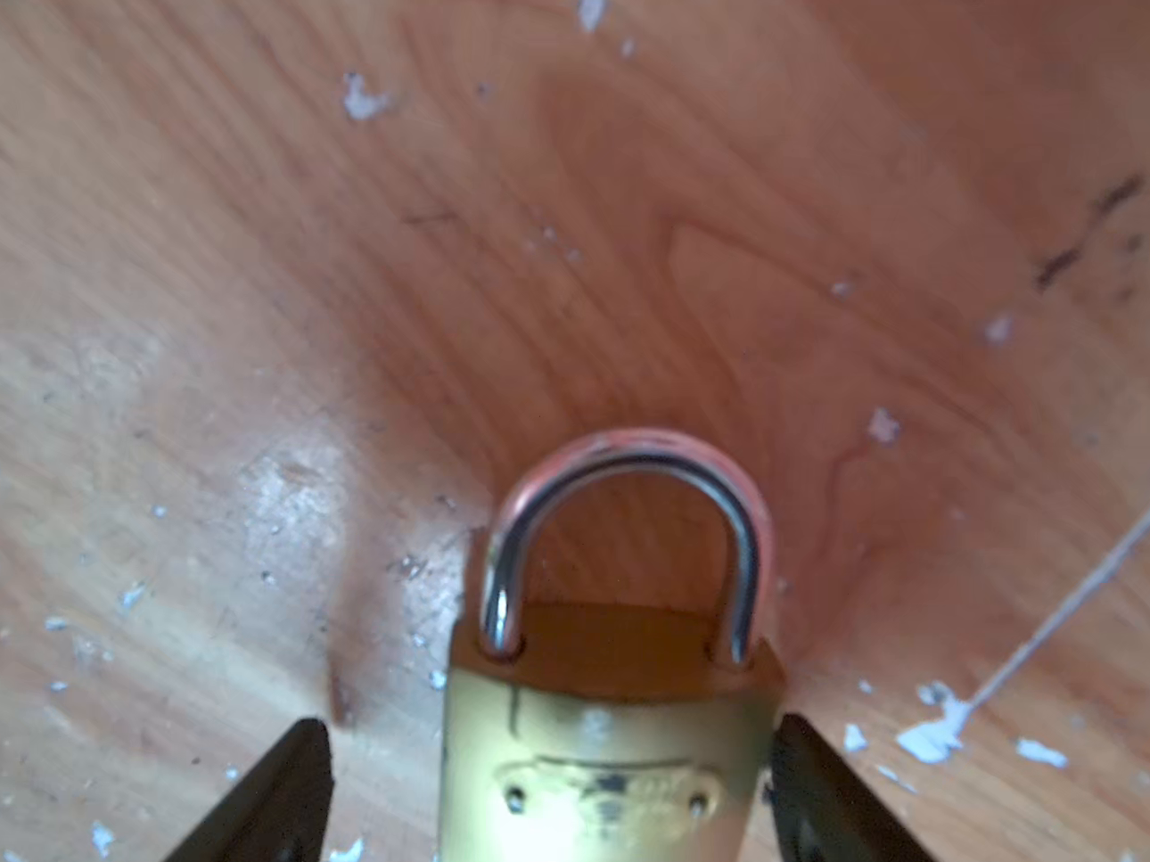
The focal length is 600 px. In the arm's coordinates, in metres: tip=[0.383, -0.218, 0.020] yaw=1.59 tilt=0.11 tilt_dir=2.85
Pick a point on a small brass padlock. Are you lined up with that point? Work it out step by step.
Small brass padlock: pixel (606, 798)
Where the gripper would land: (538, 752)
Error right in the image ≈ 0.009 m
Error up in the image ≈ 0.005 m (measured parallel to the ground, though from here the point appears below the landing spot)
Image right, in the arm's axes = (cos(yaw), sin(yaw)) = (cos(1.59), sin(1.59)) = (-0.019, 1.000)
Image up, in the arm's axes = (-sin(yaw), cos(yaw)) = (-1.000, -0.019)
Move = error right · image right + error up · image up = 0.009 · (-0.019, 1.000) + 0.005 · (-1.000, -0.019) = (-0.005, 0.009) m
Goal = tip + move = (0.383, -0.218) + (-0.005, 0.009) = (0.378, -0.209) m
Length of the move = √((-0.005)² + 0.009²) = 0.010 m
Lined up (within 0.02 m)? 0.010 < 0.02, so yes
